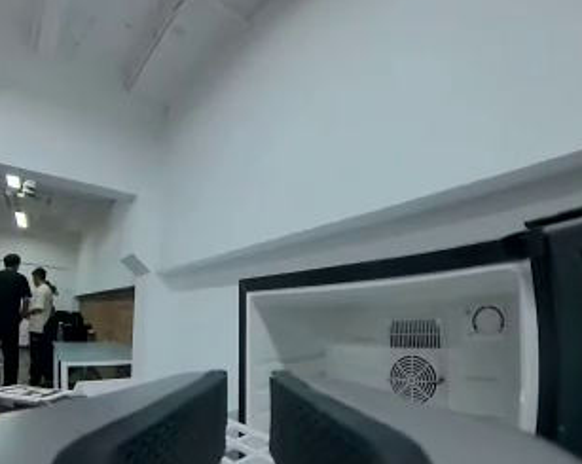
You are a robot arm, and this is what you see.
Work out which of the fridge at (x=391, y=345) and the spot at (x=112, y=67) is closer to the camera. Answer: the fridge at (x=391, y=345)
What is the depth value of the spot at (x=133, y=235)? Roughly is fine. Answer: approx. 2.1 m
Where along the depth axis is the spot at (x=336, y=290), counting from the camera? Roughly is fine. Answer: approx. 0.4 m
Depth of the spot at (x=141, y=12) from the viewer? Roughly is fine. Answer: approx. 1.8 m
Tell me the distance between the spot at (x=133, y=235) and the fridge at (x=391, y=345). Roughly is fine. Answer: approx. 2.2 m
